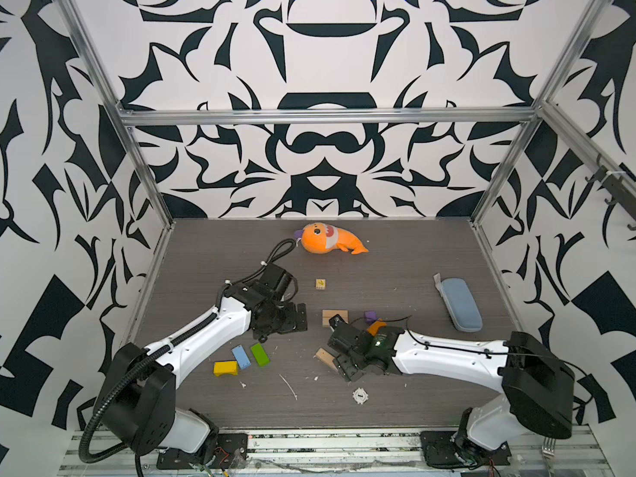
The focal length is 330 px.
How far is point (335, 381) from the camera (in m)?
0.86
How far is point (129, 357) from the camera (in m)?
0.44
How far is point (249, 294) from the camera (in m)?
0.62
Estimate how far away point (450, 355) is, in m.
0.52
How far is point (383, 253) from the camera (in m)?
1.12
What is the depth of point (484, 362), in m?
0.48
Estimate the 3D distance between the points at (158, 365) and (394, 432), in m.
0.60
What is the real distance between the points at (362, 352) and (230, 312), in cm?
27.2
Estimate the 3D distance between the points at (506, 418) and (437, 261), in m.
0.66
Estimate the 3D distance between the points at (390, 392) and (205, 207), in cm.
89.8
